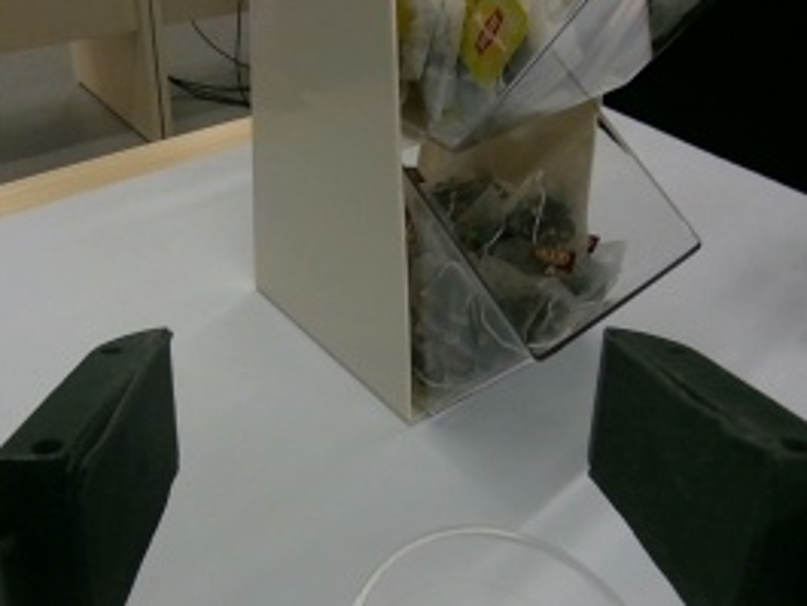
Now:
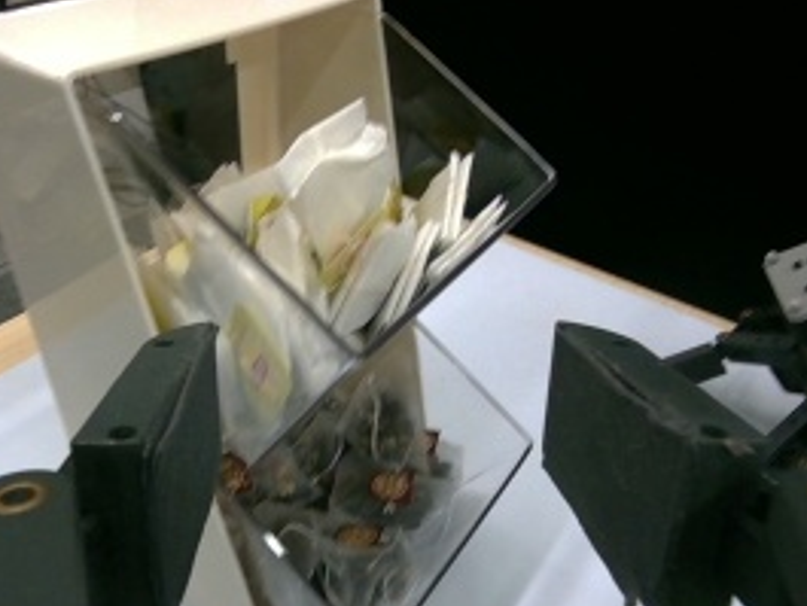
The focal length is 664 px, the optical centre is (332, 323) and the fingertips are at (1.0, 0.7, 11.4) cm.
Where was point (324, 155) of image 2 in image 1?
out of view
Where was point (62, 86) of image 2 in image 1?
out of view
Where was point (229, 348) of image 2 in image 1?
[464, 8]
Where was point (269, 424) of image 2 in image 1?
[486, 93]
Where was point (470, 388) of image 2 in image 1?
[645, 185]
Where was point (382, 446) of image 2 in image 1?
[542, 234]
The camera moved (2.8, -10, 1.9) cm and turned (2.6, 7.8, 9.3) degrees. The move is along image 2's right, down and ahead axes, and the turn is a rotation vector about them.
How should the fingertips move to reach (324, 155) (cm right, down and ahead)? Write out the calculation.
Match in image 1: out of view, so can't triangulate
Depth by eye ~ 18.8 cm
Right of the camera = (x - centre x) * depth / focal length = (324 - 332) * 18.8 / 664 = -0.2 cm
Down from the camera = (y - centre y) * depth / focal length = (155 - 323) * 18.8 / 664 = -4.8 cm
Offset = (right, down, depth) - fingertips = (-0.2, -4.8, 18.8) - (1.0, 0.7, 11.4) = (-1.2, -5.5, 7.4) cm
Would closing now pinch that exact spot? no
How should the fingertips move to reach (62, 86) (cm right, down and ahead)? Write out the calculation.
Match in image 1: out of view, so can't triangulate
Depth by eye ~ 16.4 cm
Right of the camera = (x - centre x) * depth / focal length = (62 - 332) * 16.4 / 664 = -6.7 cm
Down from the camera = (y - centre y) * depth / focal length = (86 - 323) * 16.4 / 664 = -5.9 cm
Offset = (right, down, depth) - fingertips = (-6.7, -5.9, 16.4) - (1.0, 0.7, 11.4) = (-7.7, -6.6, 5.0) cm
Would closing now pinch that exact spot? no
